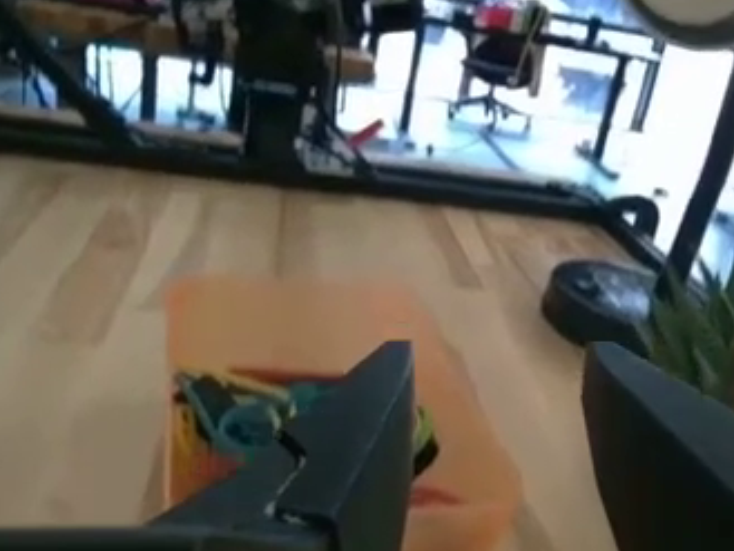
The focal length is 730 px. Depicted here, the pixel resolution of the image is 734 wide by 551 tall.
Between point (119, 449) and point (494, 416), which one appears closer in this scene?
point (119, 449)

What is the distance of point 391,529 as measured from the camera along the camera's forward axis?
8.5 cm

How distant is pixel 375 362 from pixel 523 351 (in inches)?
16.54

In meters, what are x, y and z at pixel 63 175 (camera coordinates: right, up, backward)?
(-0.271, 0.091, -0.686)

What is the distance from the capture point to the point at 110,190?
669mm

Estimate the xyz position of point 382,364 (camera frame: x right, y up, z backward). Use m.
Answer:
(0.002, -0.011, -0.094)

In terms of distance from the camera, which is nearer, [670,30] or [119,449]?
[119,449]

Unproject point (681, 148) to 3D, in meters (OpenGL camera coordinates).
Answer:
(2.128, 0.859, -4.690)

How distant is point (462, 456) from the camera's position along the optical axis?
31.6 centimetres

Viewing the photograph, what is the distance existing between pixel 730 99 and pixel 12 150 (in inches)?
24.67

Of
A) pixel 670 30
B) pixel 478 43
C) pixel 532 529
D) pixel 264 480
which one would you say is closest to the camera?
pixel 264 480

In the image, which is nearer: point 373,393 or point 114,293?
point 373,393

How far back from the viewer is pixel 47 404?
0.38 m

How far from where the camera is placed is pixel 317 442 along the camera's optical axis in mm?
73

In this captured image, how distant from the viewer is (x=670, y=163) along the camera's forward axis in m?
4.74

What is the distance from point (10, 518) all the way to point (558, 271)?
16.08 inches

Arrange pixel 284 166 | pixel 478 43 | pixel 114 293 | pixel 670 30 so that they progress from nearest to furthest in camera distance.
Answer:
pixel 670 30 < pixel 114 293 < pixel 284 166 < pixel 478 43

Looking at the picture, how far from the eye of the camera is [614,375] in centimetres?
9.1

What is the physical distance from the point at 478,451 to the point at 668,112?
4.98m

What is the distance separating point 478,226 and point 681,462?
2.190 ft

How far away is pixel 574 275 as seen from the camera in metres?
0.56

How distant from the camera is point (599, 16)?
4565 millimetres

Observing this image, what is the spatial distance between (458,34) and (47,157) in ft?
13.47
